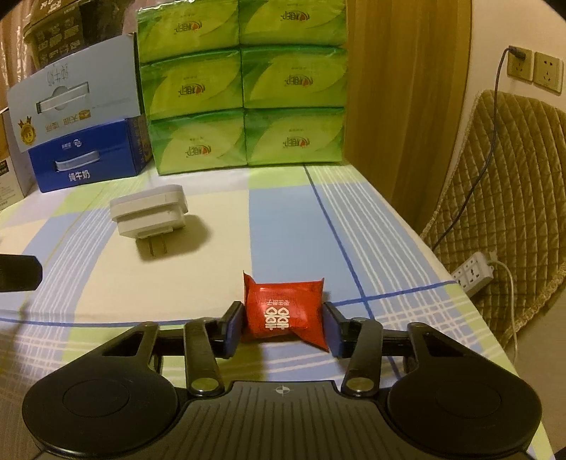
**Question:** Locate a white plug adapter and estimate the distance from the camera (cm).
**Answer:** <148, 215>, 18.3cm

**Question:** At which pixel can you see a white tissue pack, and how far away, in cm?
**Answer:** not in the image

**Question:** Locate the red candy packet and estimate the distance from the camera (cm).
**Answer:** <285, 311>, 14.6cm

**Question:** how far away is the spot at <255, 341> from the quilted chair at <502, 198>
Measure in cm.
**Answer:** ~60.9cm

